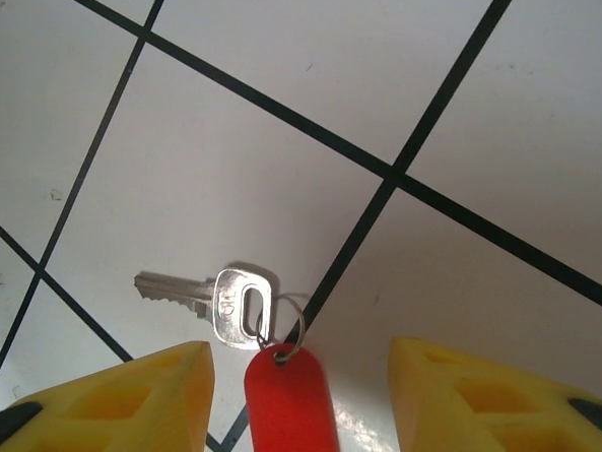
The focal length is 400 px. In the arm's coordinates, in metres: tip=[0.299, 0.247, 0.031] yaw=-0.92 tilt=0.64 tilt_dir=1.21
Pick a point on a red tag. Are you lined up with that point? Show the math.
Red tag: pixel (286, 400)
Spot straight below the gripper: (327, 339)
Gap right in the picture: about -0.011 m
Gap up in the picture: about -0.016 m
Picture right, in the arm's axes = (cos(yaw), sin(yaw)) = (cos(-0.92), sin(-0.92)) = (0.606, -0.796)
Picture up, in the arm's axes = (-sin(yaw), cos(yaw)) = (0.796, 0.606)
Move = gap right * picture right + gap up * picture up = -0.011 * (0.606, -0.796) + (-0.016) * (0.796, 0.606) = (-0.019, -0.001) m
Goal = tip + move = (0.299, 0.247) + (-0.019, -0.001) = (0.280, 0.246) m
Length of the move = sqrt((-0.019)^2 + (-0.001)^2) = 0.019 m
Lined up (within 0.02 m)? 0.019 < 0.02, so yes
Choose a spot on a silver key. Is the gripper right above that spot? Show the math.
Silver key: pixel (232, 305)
Spot straight below the gripper: (327, 339)
Gap right in the picture: about -0.030 m
Gap up in the picture: about 0.009 m
Picture right, in the arm's axes = (cos(yaw), sin(yaw)) = (cos(-0.92), sin(-0.92)) = (0.606, -0.796)
Picture up, in the arm's axes = (-sin(yaw), cos(yaw)) = (0.796, 0.606)
Move = gap right * picture right + gap up * picture up = -0.030 * (0.606, -0.796) + 0.009 * (0.796, 0.606) = (-0.011, 0.029) m
Goal = tip + move = (0.299, 0.247) + (-0.011, 0.029) = (0.288, 0.276) m
Length of the move = sqrt((-0.011)^2 + 0.029^2) = 0.031 m
Lined up (within 0.02 m)? 0.031 >= 0.02, so no
